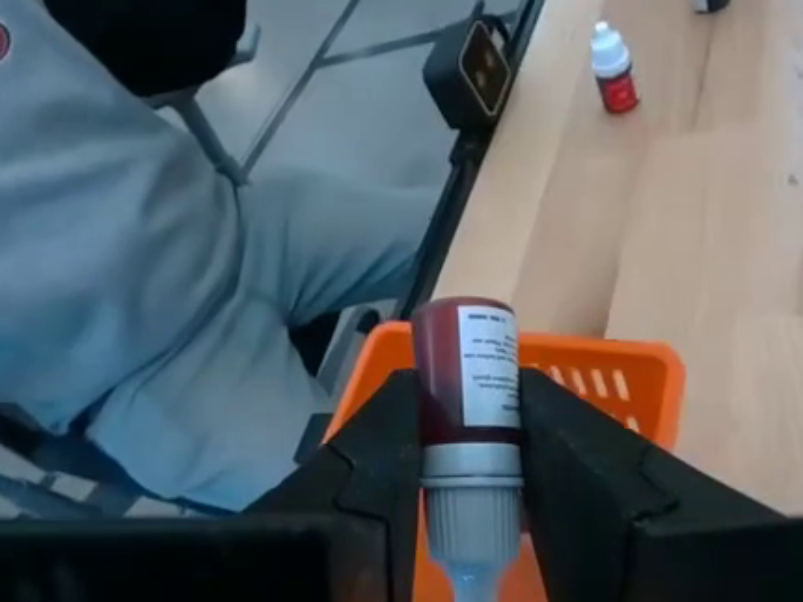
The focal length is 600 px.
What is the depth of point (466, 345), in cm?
9.7
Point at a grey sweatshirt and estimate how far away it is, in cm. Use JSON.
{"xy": [21, 213], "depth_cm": 57.0}
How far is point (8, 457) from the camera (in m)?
0.834
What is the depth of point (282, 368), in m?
0.727
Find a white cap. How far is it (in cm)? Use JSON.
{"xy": [610, 51], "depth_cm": 29.6}
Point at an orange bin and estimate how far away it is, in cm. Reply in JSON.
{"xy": [621, 373], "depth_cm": 18.6}
